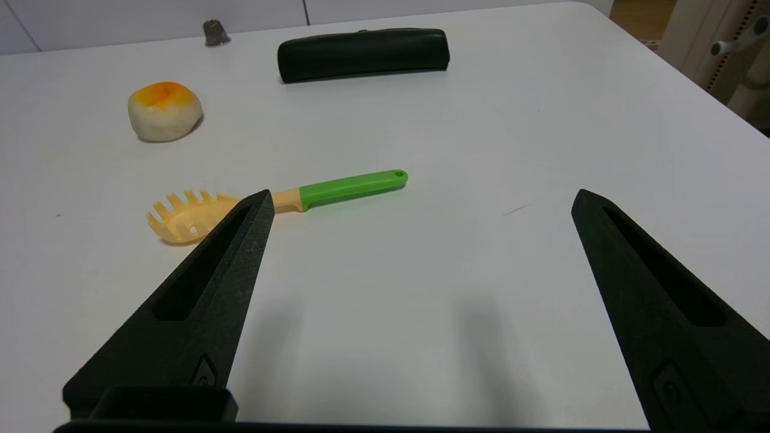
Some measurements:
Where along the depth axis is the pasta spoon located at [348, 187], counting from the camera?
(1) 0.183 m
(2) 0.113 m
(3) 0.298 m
3
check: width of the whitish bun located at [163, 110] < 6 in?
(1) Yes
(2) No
1
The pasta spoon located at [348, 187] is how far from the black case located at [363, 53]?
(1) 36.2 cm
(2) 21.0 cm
2
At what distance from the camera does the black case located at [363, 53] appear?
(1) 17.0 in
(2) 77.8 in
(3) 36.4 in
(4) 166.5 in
1
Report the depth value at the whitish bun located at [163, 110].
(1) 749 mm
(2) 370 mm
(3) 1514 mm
2
